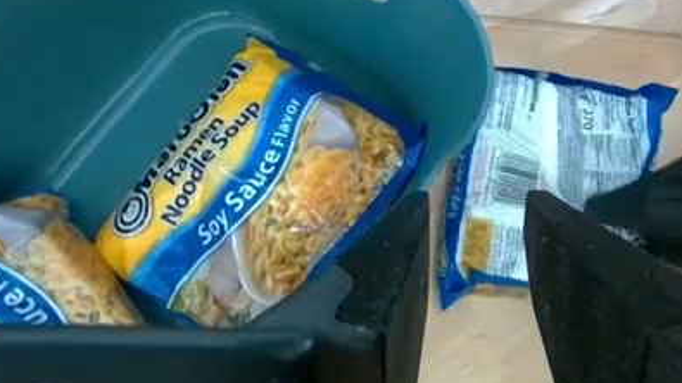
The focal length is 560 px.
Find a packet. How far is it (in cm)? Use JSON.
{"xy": [285, 166], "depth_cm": 26.9}
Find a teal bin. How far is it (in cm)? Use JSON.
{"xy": [50, 45], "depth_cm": 25.4}
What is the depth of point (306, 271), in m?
0.268
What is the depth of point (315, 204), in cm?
26.9
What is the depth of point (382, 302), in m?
0.063
